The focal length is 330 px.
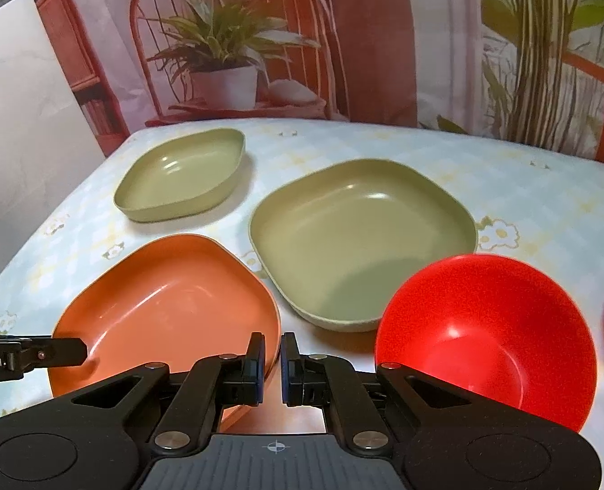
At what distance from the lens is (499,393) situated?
0.494 feet

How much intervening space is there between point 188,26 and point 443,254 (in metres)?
0.56

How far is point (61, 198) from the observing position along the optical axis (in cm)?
93.7

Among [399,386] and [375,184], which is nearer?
[399,386]

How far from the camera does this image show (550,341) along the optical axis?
0.462ft

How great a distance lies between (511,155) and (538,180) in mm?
53

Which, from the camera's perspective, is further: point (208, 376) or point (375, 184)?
point (375, 184)

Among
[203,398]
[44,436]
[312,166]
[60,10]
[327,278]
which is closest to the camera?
[44,436]

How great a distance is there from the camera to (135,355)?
0.577ft

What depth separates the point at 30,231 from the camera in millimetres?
889

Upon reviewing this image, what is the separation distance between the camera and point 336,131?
0.40m

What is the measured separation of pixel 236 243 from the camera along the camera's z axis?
11.16 inches

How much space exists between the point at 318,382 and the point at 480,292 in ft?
0.39

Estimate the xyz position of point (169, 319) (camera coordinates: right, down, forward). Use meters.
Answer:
(-0.080, 0.045, 0.191)

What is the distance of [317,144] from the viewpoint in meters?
0.38

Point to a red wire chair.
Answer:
(308, 28)

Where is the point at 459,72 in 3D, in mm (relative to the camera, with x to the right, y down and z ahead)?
(220, -238, 385)

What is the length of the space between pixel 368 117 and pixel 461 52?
0.19 metres
